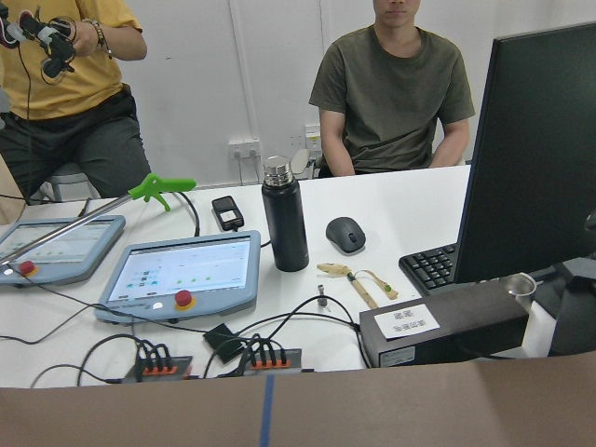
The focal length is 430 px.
**Question:** Depth of point (58, 377) from the viewer? A rough figure will do. Write numbers in words.
**Answer:** Two feet.

**Question:** At what distance from the camera does point (207, 37) appear? A rough figure will do. Write numbers in words.
**Answer:** Seven feet.

**Question:** At what distance from the camera does point (341, 107) appear? A rough figure will do. Write numbers in words.
**Answer:** Five feet.

**Question:** Need the closer of point (401, 264) and point (333, 93) to the camera.
**Answer:** Point (401, 264).

**Question:** What's the depth to point (399, 91)? A rough figure will do. Write numbers in words.
**Answer:** Five feet.

**Question:** What's the as-the-crow-flies distance from point (58, 377) to point (399, 91)? A rough figure will do. Write numbers in words.
**Answer:** Four feet.

